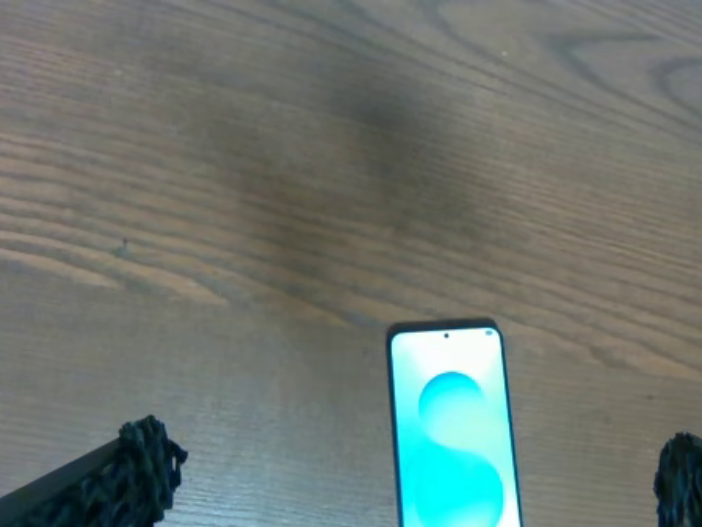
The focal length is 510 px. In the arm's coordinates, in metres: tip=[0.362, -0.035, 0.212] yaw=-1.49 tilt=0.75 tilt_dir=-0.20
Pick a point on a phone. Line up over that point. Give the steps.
Phone: at (452, 421)
Where the gripper would land: (321, 429)
Error right in the picture ≈ 0.078 m
Error up in the picture ≈ 0.006 m
Picture right, in the arm's axes = (cos(yaw), sin(yaw)) = (cos(-1.49), sin(-1.49)) = (0.081, -0.997)
Picture up, in the arm's axes = (-sin(yaw), cos(yaw)) = (0.997, 0.081)
Move = error right × picture right + error up × picture up = 0.078 × (0.081, -0.997) + 0.006 × (0.997, 0.081) = (0.012, -0.077) m
Target = tip + move = (0.362, -0.035) + (0.012, -0.077) = (0.374, -0.112) m
Length of the move = √(0.012² + (-0.077)²) = 0.078 m
Already lined up (within 0.02 m)? 0.078 ≥ 0.02, so no
